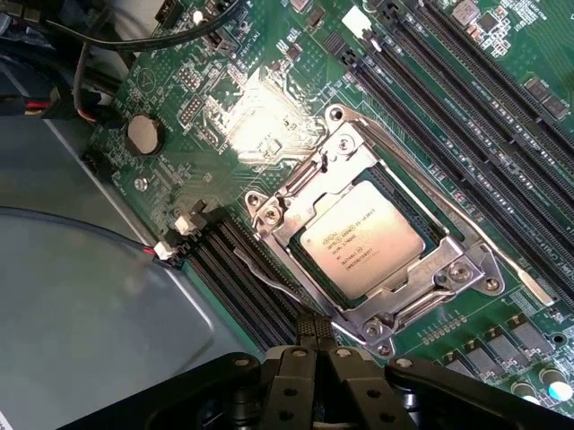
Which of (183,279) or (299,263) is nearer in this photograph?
(299,263)

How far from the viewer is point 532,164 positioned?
0.406 ft

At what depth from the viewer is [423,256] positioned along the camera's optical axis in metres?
0.142

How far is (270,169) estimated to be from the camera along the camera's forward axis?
16.4 cm

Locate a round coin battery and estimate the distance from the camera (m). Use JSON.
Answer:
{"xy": [143, 134], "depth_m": 0.180}

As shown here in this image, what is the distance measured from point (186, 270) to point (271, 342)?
5.9cm

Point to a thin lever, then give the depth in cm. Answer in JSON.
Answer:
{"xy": [528, 284], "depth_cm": 13.4}

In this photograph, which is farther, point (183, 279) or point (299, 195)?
point (183, 279)

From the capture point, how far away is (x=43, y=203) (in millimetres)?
165

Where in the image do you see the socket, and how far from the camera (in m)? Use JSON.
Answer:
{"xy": [268, 215], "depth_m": 0.163}

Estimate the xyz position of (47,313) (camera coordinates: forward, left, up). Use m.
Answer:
(0.135, 0.093, -0.037)

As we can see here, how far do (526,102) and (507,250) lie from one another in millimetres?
54

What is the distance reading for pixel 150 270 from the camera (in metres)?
0.184

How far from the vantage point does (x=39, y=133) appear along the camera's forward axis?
19.1 cm

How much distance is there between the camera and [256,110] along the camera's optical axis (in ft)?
0.528

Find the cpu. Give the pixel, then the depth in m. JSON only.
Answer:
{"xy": [363, 235], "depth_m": 0.147}

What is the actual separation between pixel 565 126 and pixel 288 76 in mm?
105

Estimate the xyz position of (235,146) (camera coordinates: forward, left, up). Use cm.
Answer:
(16.9, 2.4, 3.5)

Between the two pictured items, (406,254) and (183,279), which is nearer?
(406,254)

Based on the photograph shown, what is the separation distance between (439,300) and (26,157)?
0.206 metres

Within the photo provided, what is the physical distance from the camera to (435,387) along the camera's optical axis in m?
0.088
